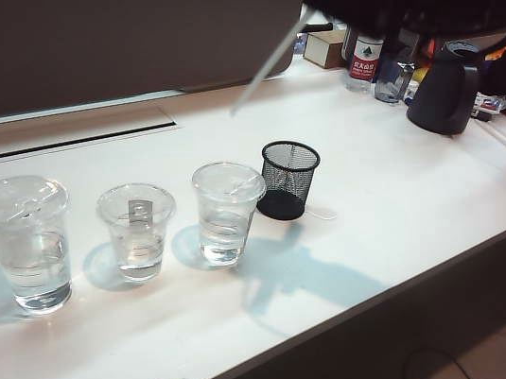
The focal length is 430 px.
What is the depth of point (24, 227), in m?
0.430
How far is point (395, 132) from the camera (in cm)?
99.1
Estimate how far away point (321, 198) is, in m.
0.763
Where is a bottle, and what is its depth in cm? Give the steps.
Location: (362, 68)
Edge pixels: (351, 60), (375, 67)
Size in pixels = √((375 - 351)² + (67 - 60)²) = 25 px
Actual size ≈ 6.5 cm
Distance from the camera = focal length · actual size / size in pixels = 430 · 6.5 / 25 = 111.8 cm
